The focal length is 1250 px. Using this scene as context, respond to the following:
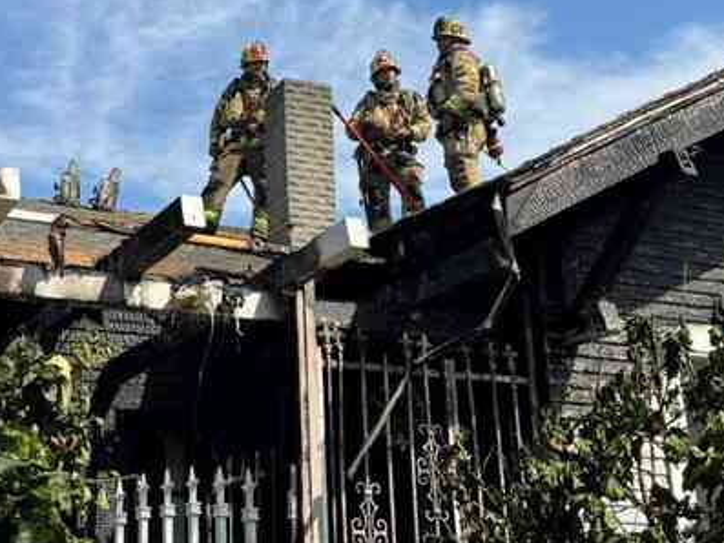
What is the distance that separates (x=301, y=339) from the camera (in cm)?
662

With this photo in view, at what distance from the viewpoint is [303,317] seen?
666cm

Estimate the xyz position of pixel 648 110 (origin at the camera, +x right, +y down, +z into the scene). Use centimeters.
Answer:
(174, -98, 784)

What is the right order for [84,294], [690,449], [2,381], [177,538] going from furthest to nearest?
[177,538], [84,294], [690,449], [2,381]

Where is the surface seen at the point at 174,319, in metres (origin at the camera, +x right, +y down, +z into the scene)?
(-1.08, 0.28, 7.13)

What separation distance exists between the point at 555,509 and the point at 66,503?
2.52m

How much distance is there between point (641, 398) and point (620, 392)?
8 centimetres

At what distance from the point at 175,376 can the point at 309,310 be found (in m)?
2.53

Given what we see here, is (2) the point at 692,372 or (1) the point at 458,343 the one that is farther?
(1) the point at 458,343

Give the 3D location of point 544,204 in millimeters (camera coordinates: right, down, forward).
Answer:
(1024, -376, 7205)

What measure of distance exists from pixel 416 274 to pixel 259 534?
1.85 meters

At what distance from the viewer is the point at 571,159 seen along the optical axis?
736 centimetres

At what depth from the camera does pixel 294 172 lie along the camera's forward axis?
27.5ft

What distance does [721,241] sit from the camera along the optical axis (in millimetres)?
9557

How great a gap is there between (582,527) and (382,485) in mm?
2482

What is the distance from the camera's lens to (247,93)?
1099 centimetres

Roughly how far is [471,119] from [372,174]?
3.23ft

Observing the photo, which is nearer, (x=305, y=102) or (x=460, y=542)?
(x=460, y=542)

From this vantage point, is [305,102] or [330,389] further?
[305,102]

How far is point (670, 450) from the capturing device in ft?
16.7

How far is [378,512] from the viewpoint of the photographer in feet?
24.6

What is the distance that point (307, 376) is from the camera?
659 cm

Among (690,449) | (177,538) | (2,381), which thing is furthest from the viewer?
(177,538)
